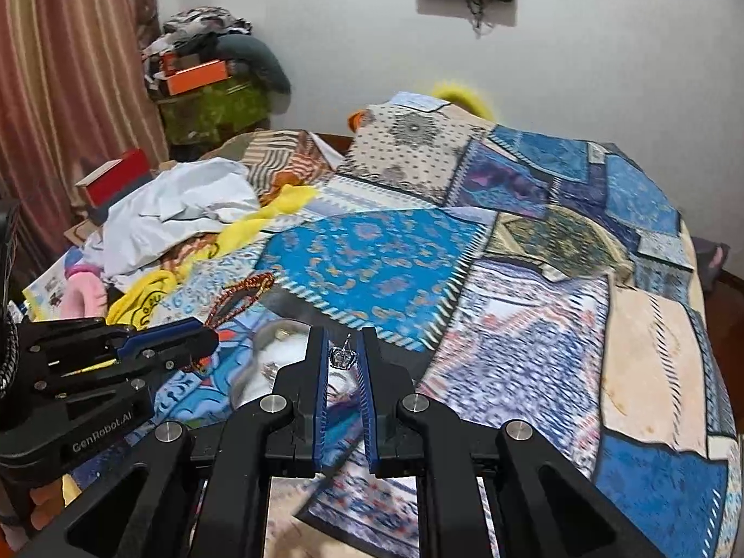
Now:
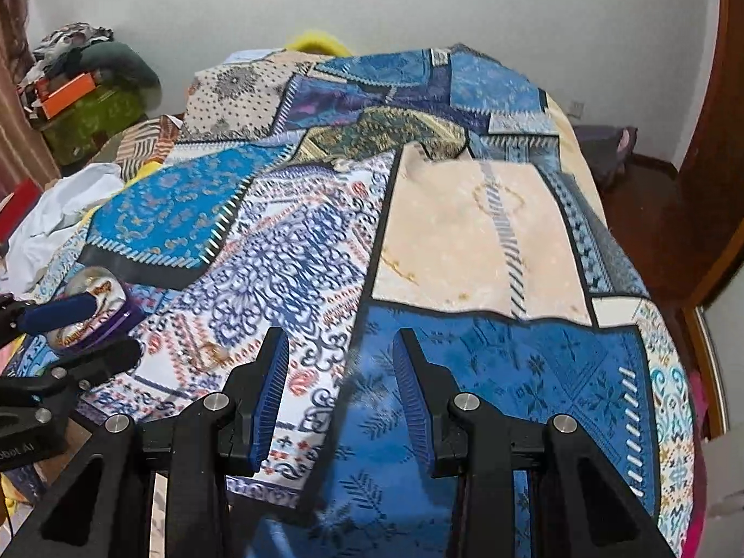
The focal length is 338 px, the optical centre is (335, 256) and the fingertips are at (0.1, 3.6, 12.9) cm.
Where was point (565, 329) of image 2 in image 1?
[695, 460]
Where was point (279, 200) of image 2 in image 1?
[501, 298]
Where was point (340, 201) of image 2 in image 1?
[579, 328]
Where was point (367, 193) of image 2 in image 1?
[594, 323]
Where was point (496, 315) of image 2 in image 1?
[667, 447]
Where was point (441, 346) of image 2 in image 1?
[640, 469]
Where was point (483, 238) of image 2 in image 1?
[658, 376]
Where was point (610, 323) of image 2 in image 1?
[715, 457]
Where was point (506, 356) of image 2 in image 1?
[667, 478]
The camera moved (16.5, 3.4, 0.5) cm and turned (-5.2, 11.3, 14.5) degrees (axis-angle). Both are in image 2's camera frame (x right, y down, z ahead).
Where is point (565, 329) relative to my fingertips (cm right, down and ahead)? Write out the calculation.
Same point in image 1: (695, 460)
Lens distortion: too large to triangulate
Depth by eye ≈ 18.0 cm
Right of the camera ≈ 15.2 cm
Down from the camera ≈ 4.8 cm
From the fingertips = (right, down, depth) − fingertips = (15.2, 4.8, 18.0) − (0.1, 3.6, 12.9) = (15.1, 1.2, 5.1) cm
Between the fingers? no
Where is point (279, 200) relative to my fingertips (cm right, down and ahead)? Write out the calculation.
Same point in image 1: (501, 298)
Lens distortion: too large to triangulate
Depth by eye ≈ 33.6 cm
Right of the camera ≈ -5.7 cm
Down from the camera ≈ -5.7 cm
From the fingertips = (right, down, depth) − fingertips = (-5.7, -5.7, 33.6) − (0.1, 3.6, 12.9) = (-5.8, -9.3, 20.7) cm
Between the fingers? no
